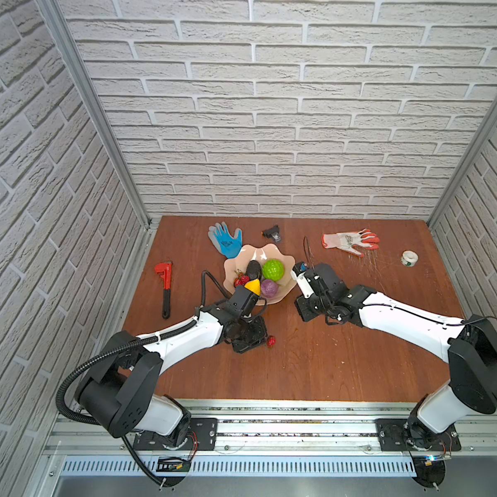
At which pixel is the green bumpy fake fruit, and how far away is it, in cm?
(273, 270), 99.4 cm
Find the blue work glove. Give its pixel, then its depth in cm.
(229, 246), 114.4 cm
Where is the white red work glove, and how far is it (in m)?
(351, 242), 1.177 m
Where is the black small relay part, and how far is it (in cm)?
(273, 232), 118.7 cm
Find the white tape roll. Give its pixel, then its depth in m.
(409, 258), 1.105 m
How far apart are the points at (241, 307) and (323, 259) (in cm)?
50.6
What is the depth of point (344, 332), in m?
0.940
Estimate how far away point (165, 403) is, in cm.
58.5
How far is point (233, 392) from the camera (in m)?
0.823
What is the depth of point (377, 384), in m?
0.846
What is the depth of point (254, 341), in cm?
78.1
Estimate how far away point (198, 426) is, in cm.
76.4
